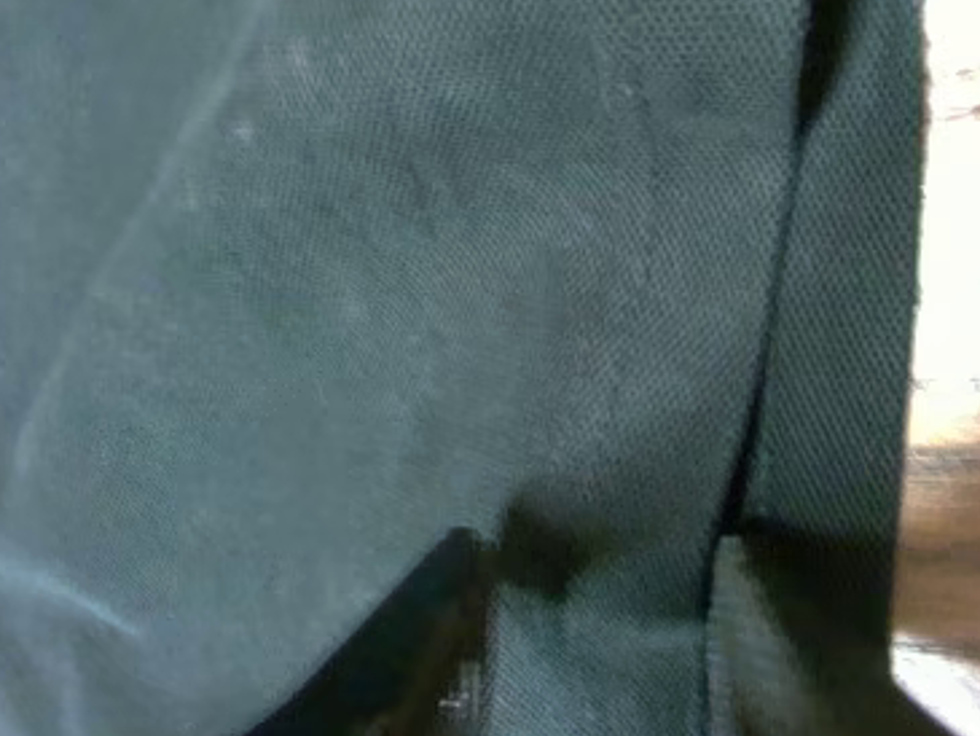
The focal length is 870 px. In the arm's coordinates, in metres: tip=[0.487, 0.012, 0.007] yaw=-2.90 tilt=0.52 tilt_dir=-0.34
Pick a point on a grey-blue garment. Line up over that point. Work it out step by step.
Grey-blue garment: pixel (334, 108)
Spot straight below the gripper: (635, 536)
Gap right in the image: about -0.045 m
Gap up in the image: about 0.050 m
Image right, in the arm's axes = (cos(yaw), sin(yaw)) = (cos(-2.90), sin(-2.90)) = (-0.971, -0.239)
Image up, in the arm's axes = (-sin(yaw), cos(yaw)) = (0.239, -0.971)
Move = gap right * image right + gap up * image up = -0.045 * (-0.971, -0.239) + 0.050 * (0.239, -0.971) = (0.056, -0.038) m
New position = tip + move = (0.487, 0.012) + (0.056, -0.038) = (0.543, -0.026) m
Length of the move = sqrt(0.056^2 + (-0.038)^2) = 0.068 m
Lined up before moving (within 0.02 m)? 0.068 >= 0.02, so no
